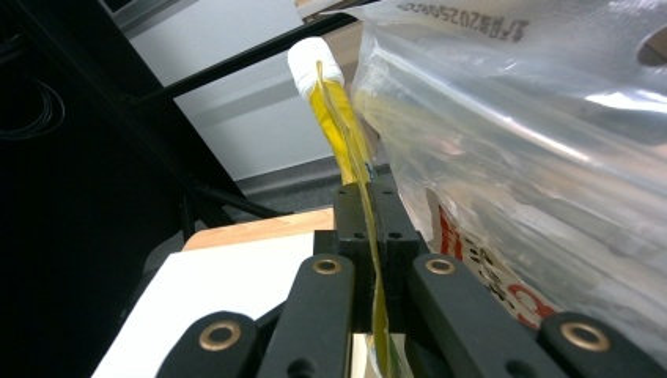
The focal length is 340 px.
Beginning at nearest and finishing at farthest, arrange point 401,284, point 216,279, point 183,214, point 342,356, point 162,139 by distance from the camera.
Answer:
1. point 342,356
2. point 401,284
3. point 216,279
4. point 162,139
5. point 183,214

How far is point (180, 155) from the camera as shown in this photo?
140.1 cm

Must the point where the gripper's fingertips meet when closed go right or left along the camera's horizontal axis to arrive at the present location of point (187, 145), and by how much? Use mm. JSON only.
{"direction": "left", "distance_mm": 590}

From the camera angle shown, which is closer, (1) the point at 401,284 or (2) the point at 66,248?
(1) the point at 401,284

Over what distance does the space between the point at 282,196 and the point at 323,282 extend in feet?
5.31

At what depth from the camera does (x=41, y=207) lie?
1.13 m

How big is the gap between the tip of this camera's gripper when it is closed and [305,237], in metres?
0.34

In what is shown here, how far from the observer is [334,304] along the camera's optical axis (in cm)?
6.1

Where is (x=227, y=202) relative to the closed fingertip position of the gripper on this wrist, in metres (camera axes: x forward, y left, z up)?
(1.377, 0.465, -0.047)

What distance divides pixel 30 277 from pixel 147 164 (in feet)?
1.75

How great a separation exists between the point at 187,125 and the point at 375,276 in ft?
4.58

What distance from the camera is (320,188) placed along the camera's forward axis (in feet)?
5.20

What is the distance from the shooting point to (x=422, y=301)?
67 mm

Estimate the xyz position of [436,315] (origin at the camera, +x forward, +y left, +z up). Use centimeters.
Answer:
(6.1, -1.9, -2.3)

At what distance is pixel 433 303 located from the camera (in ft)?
0.20

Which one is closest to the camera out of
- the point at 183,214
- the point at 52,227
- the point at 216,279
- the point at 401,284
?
the point at 401,284

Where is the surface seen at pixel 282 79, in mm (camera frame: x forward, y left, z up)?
(1361, 197, 439)

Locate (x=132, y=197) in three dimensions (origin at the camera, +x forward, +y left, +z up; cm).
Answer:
(137.3, 80.4, -3.2)

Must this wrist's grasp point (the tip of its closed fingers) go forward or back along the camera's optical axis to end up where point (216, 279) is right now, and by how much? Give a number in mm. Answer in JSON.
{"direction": "forward", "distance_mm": 351}

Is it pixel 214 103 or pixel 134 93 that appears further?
pixel 214 103

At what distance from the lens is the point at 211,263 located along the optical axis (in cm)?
49.4

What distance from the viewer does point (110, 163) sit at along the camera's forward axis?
4.240 feet

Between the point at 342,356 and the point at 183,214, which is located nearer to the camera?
the point at 342,356

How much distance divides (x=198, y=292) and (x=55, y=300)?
42.17 inches

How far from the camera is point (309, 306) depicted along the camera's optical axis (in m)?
0.06

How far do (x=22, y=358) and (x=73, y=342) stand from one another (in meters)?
0.15

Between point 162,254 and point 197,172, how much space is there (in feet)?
1.48
